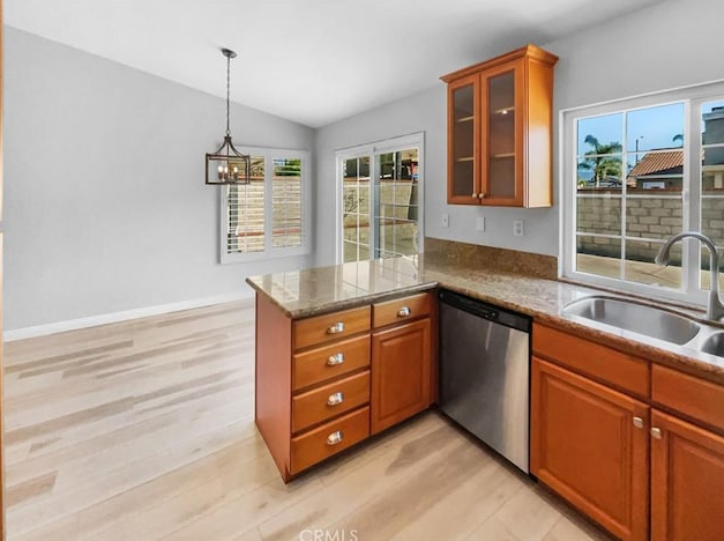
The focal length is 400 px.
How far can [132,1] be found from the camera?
2.93 m

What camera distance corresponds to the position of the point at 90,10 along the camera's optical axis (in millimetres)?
3192

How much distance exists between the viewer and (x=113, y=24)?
133 inches

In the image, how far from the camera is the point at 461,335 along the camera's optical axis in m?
2.26

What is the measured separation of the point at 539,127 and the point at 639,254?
906 millimetres

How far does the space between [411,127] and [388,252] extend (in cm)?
125

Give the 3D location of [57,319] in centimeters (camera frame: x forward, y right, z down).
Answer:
(414, -311, 50)

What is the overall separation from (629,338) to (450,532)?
1.07m

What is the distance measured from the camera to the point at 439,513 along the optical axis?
1788 mm

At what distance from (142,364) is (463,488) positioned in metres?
2.71

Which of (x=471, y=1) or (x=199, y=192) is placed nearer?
(x=471, y=1)

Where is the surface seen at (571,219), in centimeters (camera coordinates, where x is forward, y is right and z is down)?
(249, 129, -32)

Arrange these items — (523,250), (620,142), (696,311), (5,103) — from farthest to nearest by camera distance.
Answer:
1. (5,103)
2. (523,250)
3. (620,142)
4. (696,311)

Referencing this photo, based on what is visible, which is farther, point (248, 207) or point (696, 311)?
point (248, 207)

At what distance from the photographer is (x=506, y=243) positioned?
283 centimetres

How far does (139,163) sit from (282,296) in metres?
3.43

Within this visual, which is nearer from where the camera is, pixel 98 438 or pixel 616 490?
pixel 616 490

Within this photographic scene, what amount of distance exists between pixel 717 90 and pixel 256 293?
247cm

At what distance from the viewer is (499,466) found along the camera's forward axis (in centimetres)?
209

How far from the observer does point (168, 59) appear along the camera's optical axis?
3907mm

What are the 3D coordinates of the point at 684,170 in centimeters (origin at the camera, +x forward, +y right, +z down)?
(198, 159, -49)

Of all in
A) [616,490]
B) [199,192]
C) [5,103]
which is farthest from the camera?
[199,192]

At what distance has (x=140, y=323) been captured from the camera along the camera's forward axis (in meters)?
4.42
